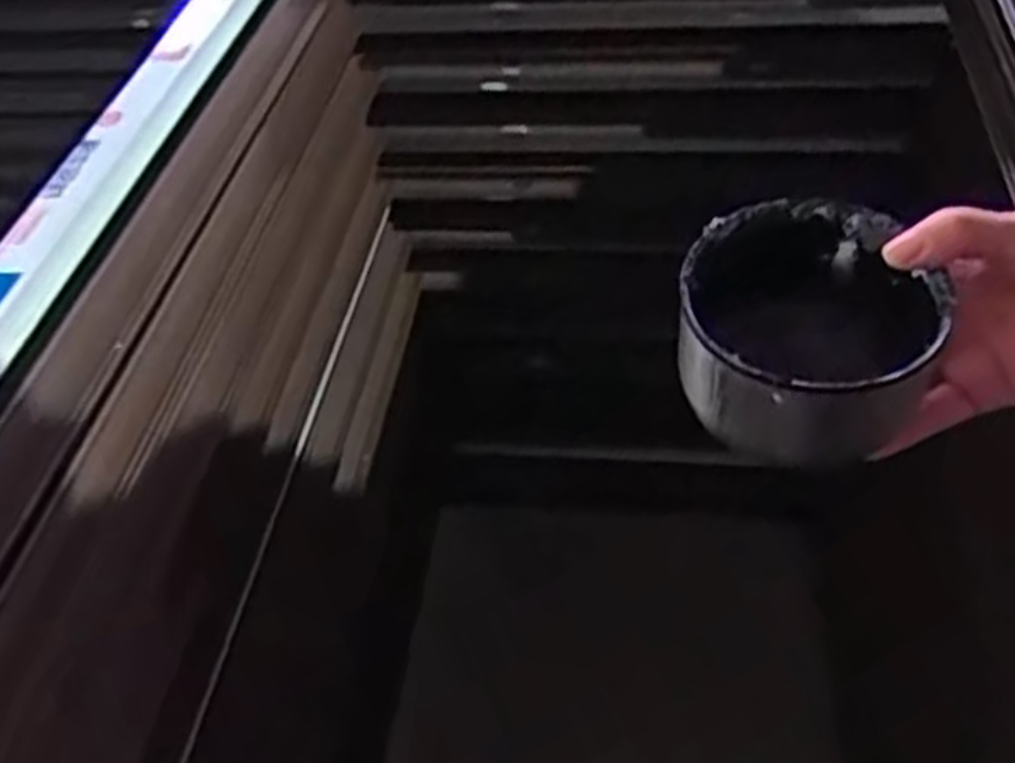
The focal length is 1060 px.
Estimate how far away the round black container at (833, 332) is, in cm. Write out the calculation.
Endpoints: (677, 332), (950, 332)
Actual size ≈ 11.2 cm
Size in pixels = 950 - 677 = 273 px
Depth = focal length × actual size / size in pixels = 1060 × 11.2 / 273 = 43.5 cm
